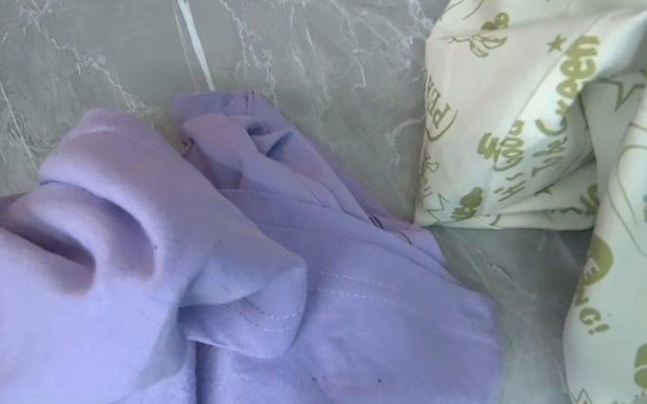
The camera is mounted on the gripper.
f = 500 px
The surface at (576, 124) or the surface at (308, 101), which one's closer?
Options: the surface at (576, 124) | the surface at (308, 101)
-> the surface at (576, 124)
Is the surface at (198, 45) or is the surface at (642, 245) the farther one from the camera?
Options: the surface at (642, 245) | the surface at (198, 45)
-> the surface at (198, 45)
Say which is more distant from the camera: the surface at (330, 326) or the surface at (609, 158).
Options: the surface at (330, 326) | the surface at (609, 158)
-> the surface at (609, 158)
